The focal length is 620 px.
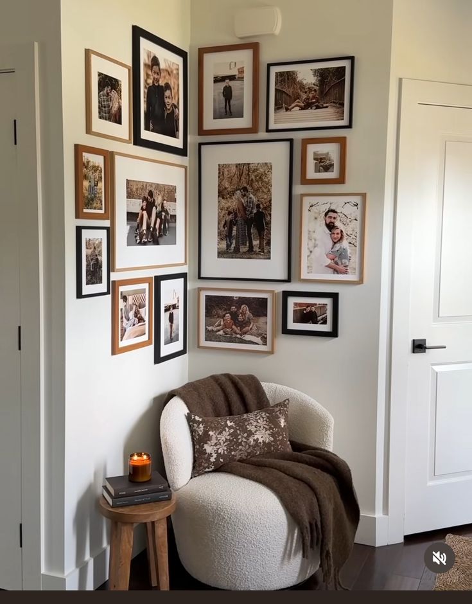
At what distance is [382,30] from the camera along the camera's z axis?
276 cm

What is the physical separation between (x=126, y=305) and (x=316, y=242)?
96 cm

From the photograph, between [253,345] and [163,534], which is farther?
[253,345]

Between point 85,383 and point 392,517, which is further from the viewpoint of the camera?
point 392,517

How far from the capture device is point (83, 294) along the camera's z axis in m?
2.33

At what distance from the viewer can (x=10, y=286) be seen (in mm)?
2324

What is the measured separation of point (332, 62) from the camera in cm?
284

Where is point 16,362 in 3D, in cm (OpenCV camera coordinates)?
(-83, 23, 234)

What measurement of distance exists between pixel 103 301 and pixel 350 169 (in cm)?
129

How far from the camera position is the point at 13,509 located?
2.38 meters

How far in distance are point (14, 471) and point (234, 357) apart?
47.8 inches

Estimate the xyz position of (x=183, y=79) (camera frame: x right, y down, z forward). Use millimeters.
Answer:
(-255, -1093, 3029)

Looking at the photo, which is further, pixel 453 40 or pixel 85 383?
pixel 453 40

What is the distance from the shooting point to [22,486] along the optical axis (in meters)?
2.35

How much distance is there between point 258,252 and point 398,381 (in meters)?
0.92

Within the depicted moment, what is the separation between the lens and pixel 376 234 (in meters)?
2.87

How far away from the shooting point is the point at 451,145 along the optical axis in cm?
297

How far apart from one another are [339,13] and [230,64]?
0.55 metres

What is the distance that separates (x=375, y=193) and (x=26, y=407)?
1769 millimetres

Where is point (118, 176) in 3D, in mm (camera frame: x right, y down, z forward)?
(-481, -514, 2523)

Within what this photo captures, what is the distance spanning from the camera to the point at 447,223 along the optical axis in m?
3.01
